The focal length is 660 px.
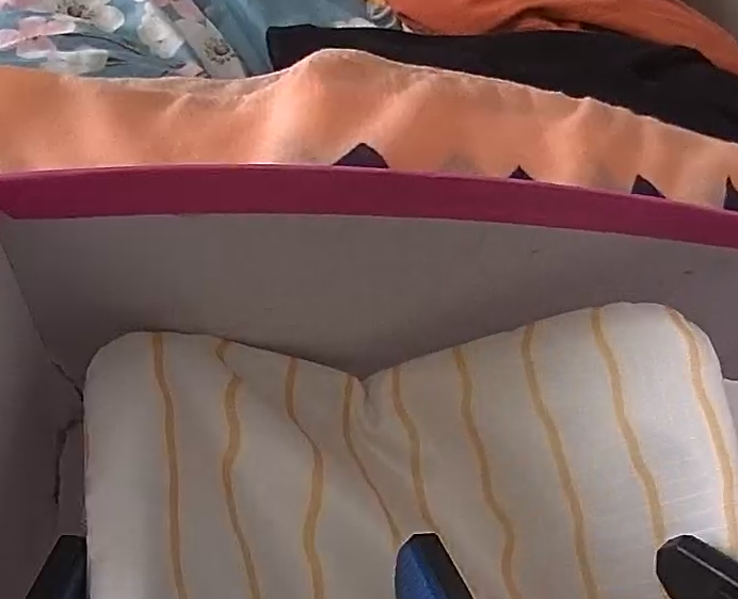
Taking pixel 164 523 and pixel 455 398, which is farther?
pixel 455 398

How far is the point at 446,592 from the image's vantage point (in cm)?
9.7

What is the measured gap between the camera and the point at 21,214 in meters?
0.126

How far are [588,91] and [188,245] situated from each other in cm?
44.8

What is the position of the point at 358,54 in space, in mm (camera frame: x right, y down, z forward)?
(-2, -132, 338)

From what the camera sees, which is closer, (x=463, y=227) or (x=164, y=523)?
(x=164, y=523)

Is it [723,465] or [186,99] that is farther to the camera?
[186,99]

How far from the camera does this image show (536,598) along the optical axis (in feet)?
0.449

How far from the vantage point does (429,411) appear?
17.0 centimetres

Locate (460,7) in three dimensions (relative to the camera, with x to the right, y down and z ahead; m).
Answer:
(0.099, -0.290, 0.607)

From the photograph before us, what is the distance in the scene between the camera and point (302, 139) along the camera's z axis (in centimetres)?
29.3

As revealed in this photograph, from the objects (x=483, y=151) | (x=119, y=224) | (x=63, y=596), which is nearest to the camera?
(x=63, y=596)

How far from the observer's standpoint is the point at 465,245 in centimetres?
15.6

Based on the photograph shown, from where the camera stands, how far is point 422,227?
0.493ft

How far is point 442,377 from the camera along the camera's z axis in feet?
0.573

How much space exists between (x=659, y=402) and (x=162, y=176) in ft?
0.420

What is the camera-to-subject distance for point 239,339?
16.5cm

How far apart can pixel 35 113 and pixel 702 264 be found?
29.8 cm

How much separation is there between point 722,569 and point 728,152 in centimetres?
34.5

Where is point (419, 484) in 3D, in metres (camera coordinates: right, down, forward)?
(0.013, 0.045, 0.156)

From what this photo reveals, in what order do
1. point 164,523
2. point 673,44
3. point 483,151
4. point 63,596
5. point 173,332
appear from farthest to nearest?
point 673,44 → point 483,151 → point 173,332 → point 164,523 → point 63,596

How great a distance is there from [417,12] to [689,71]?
27.2 cm

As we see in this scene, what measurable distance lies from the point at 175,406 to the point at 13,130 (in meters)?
0.226
